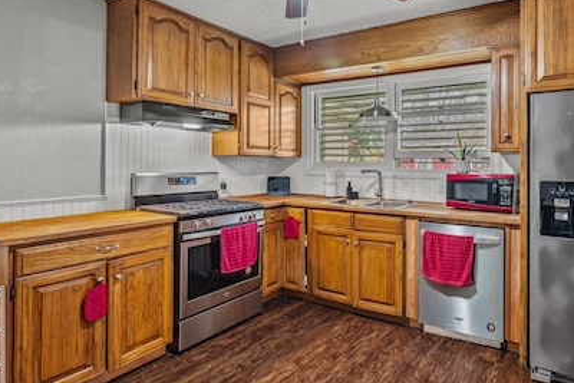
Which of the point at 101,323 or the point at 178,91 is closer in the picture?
the point at 101,323

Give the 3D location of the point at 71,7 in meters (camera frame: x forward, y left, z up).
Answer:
(2.94, 1.42, 1.25)

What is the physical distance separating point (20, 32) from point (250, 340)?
8.14ft

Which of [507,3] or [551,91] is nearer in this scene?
[551,91]

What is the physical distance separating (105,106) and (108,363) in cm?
172

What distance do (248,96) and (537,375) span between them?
310 cm

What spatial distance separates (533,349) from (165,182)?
9.48 ft

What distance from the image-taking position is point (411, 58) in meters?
3.14

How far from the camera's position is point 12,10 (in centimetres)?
269

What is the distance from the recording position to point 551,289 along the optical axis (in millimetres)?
2248

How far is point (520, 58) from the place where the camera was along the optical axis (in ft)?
7.80

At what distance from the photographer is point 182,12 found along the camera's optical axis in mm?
3238

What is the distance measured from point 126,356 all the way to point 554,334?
8.32 ft

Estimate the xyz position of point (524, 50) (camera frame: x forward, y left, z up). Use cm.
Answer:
(228, -145, 86)

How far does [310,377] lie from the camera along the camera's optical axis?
2.56 meters

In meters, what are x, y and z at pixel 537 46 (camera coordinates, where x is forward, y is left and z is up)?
(2.23, -1.51, 0.87)

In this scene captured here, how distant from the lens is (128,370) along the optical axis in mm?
2755

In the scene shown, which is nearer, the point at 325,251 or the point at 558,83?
the point at 558,83

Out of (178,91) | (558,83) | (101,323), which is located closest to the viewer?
(558,83)

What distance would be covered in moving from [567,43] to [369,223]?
1.85 meters

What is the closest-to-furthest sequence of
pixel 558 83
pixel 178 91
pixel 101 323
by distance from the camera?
pixel 558 83
pixel 101 323
pixel 178 91

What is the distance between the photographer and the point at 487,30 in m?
2.74

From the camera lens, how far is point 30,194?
2852mm
